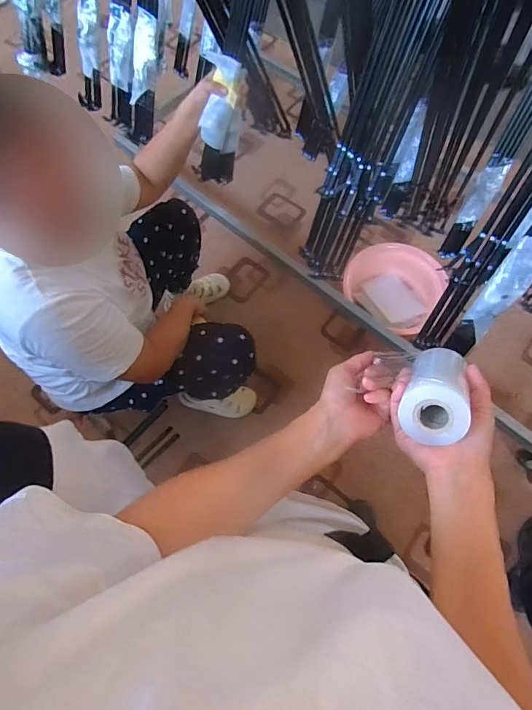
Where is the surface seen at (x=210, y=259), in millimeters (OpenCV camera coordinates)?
(-218, -380, 1648)

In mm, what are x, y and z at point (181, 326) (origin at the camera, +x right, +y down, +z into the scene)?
(-199, -68, 981)

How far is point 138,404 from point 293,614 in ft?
3.011

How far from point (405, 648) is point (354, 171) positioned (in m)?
0.721

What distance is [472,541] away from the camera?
0.328 meters

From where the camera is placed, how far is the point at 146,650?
0.163 meters

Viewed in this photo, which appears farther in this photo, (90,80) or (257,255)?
(257,255)

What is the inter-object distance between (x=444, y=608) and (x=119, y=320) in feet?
2.342

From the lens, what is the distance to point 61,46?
43.72 inches

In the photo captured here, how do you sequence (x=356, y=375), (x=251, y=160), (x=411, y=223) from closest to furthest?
(x=356, y=375)
(x=411, y=223)
(x=251, y=160)

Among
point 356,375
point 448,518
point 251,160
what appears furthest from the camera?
point 251,160

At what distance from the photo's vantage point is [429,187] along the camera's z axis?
98.6 cm

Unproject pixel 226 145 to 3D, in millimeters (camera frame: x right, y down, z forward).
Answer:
(-91, -481, 954)

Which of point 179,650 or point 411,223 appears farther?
point 411,223

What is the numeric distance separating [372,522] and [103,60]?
1.403m

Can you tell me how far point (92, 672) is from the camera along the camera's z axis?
15.0cm

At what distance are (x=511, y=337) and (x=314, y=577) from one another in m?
1.576

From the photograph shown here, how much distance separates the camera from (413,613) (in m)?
0.233

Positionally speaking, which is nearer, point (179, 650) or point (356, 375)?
point (179, 650)

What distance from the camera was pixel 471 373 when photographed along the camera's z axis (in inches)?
15.59

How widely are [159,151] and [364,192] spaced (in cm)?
51.3

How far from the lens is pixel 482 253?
68.1cm

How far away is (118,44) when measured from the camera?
3.047ft
